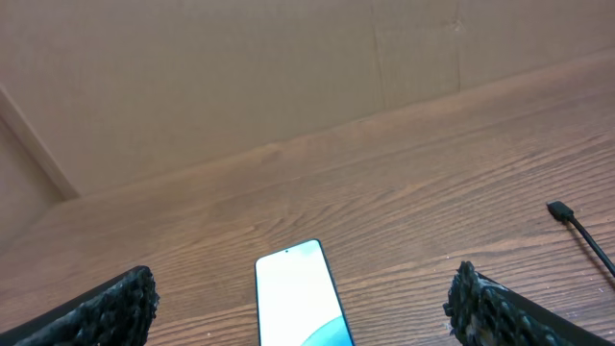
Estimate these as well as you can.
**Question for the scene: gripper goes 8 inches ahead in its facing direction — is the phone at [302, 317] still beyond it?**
No.

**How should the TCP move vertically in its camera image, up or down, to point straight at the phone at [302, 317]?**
Down.

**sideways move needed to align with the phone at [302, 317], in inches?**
0.2 inches left.

